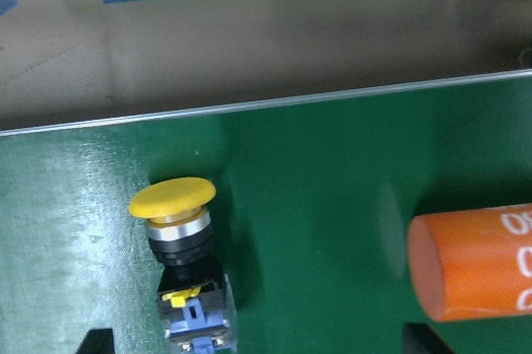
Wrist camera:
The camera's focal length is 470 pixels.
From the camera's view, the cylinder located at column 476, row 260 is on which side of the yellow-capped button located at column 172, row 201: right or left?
Right
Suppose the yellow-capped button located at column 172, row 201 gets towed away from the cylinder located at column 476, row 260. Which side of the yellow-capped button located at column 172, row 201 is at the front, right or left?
Left
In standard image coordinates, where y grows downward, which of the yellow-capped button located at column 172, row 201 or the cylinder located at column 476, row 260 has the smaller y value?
The yellow-capped button
